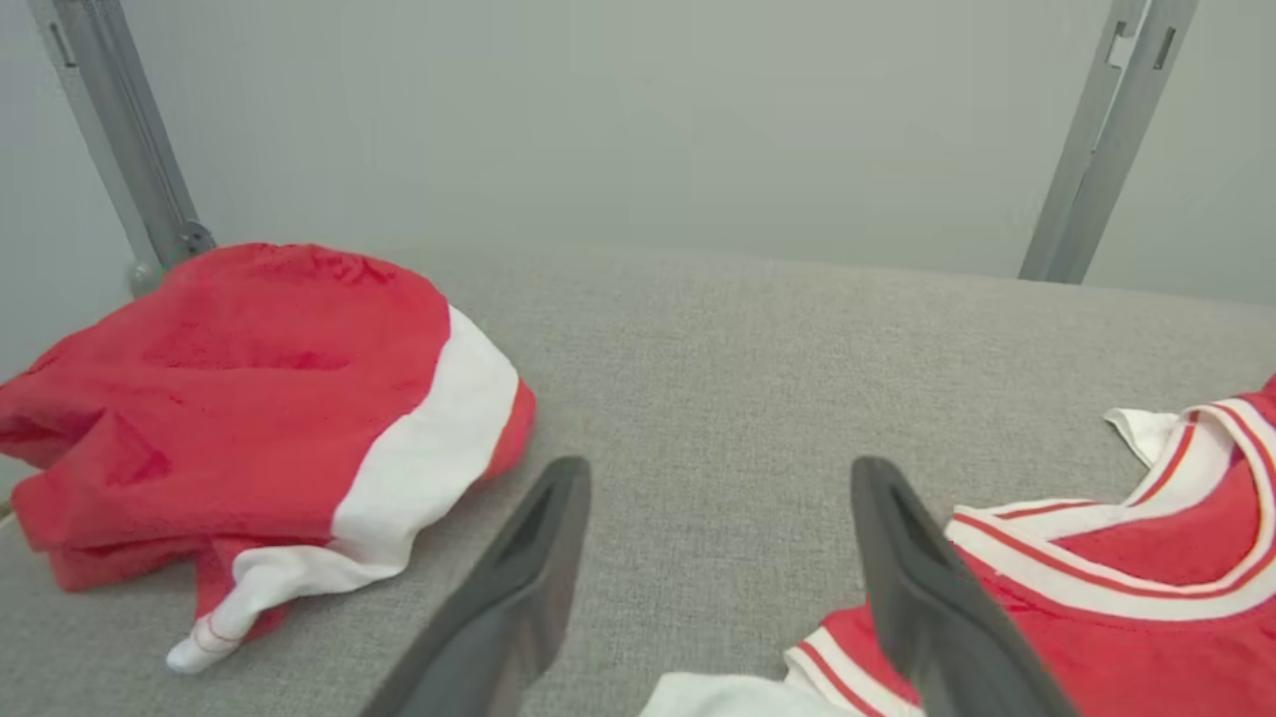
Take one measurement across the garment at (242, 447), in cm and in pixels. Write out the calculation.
Physical size: about 18.1 cm
Edges: (52, 567), (459, 312)
Apparent size = sqrt((459 - 52)^2 + (567 - 312)^2) = 480 px
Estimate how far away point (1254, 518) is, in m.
0.237
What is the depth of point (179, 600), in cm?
21.3
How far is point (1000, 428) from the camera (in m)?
0.289
